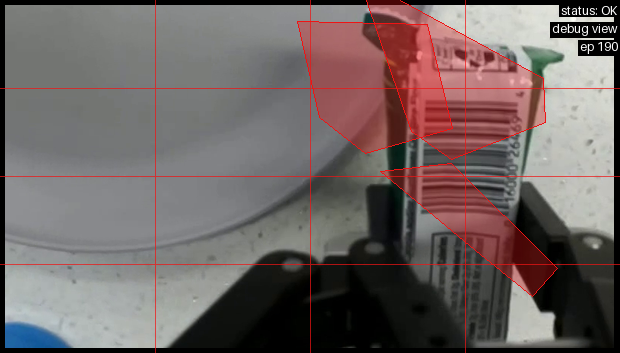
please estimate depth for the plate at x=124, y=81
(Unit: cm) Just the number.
22.0

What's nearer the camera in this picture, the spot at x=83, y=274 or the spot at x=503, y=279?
spot at x=503, y=279

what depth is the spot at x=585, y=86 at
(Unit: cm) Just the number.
21.1

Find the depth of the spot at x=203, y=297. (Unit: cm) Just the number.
25.4

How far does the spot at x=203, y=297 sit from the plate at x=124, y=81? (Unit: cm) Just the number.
10.0

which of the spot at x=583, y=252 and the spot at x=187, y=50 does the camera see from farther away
spot at x=187, y=50

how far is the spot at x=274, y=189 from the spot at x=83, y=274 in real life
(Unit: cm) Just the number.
9.9

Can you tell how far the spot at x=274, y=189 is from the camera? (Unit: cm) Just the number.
22.2

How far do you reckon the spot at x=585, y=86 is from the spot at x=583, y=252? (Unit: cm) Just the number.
12.0

